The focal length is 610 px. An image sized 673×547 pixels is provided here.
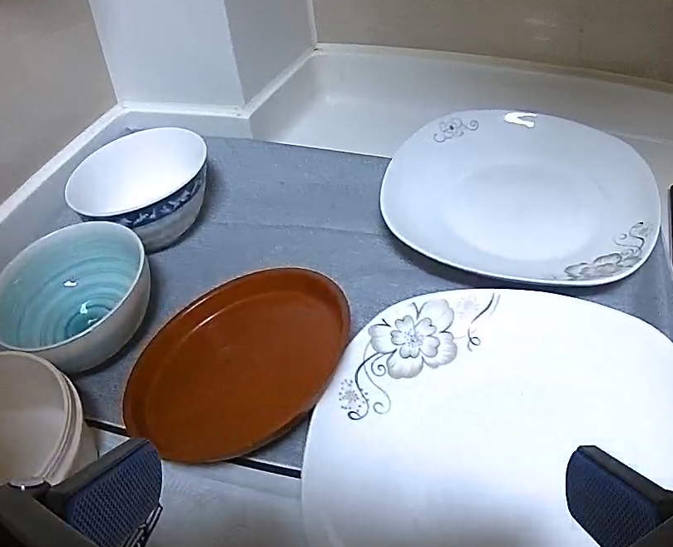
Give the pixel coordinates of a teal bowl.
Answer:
(68, 299)

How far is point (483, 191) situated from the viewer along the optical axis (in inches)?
18.79

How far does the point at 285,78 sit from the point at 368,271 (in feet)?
0.73

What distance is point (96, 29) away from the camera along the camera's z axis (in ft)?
1.67

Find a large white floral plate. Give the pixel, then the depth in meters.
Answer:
[505, 436], 0.296 meters

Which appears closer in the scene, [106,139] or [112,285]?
[112,285]

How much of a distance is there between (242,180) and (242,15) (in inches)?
5.56

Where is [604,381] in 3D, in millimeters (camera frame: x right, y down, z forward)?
(139, 56, 297)

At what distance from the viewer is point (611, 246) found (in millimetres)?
409

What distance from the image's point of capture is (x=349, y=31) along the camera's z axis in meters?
0.58

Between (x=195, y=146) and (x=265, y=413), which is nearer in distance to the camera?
(x=265, y=413)

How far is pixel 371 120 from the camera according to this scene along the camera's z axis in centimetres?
58.4

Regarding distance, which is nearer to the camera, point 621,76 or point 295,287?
point 295,287

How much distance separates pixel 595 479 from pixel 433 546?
17.5 centimetres

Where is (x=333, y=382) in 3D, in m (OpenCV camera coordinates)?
(-0.002, 0.057, 0.318)

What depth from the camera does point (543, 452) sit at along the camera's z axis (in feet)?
0.94

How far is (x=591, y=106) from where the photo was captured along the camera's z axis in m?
0.53

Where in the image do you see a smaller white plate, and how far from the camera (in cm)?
[522, 195], 46.7 cm

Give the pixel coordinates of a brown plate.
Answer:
(239, 365)

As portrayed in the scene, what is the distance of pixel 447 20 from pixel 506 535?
0.46 meters

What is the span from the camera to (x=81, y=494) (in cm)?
9.1
